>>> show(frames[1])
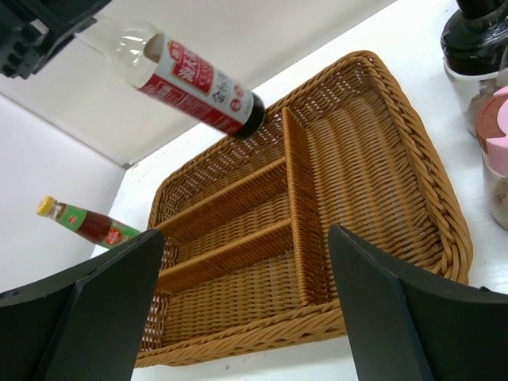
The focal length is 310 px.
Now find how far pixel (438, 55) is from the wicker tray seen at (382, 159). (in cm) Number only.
15.0

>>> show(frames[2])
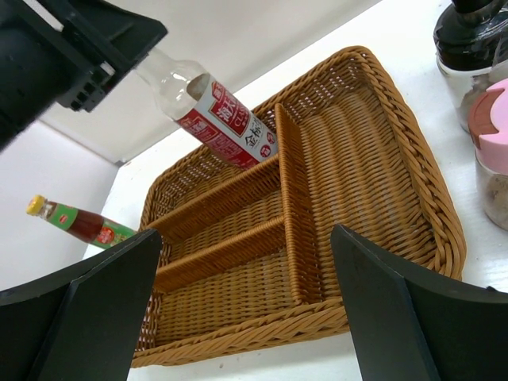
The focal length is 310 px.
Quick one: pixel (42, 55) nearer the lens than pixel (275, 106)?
yes

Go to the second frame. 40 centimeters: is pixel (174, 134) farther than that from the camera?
yes

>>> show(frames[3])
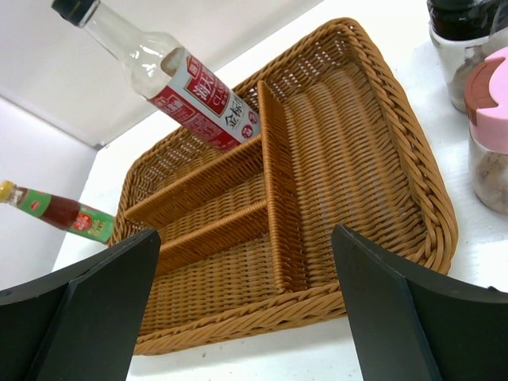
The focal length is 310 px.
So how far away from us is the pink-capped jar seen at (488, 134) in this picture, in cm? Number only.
16.3

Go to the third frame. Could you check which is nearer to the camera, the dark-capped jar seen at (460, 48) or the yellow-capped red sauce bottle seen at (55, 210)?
dark-capped jar

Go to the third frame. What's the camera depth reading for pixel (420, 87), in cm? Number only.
30.4

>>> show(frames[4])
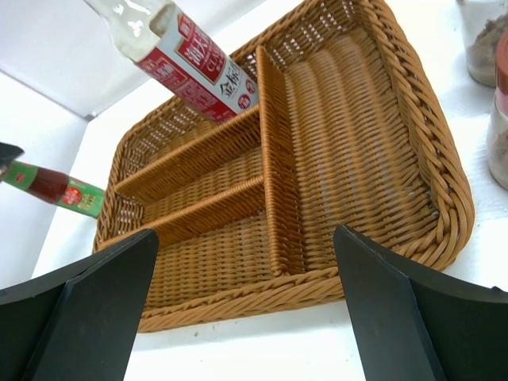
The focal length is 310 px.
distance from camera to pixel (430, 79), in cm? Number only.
27.0

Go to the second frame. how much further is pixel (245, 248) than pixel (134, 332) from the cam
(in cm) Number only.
22.7

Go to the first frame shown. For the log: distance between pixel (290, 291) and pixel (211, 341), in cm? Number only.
9.2

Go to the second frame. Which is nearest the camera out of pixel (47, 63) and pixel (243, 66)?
pixel (47, 63)

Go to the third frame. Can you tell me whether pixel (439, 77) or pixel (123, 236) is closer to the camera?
pixel (439, 77)

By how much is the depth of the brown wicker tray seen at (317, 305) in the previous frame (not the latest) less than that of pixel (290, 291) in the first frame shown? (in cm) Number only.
11.8

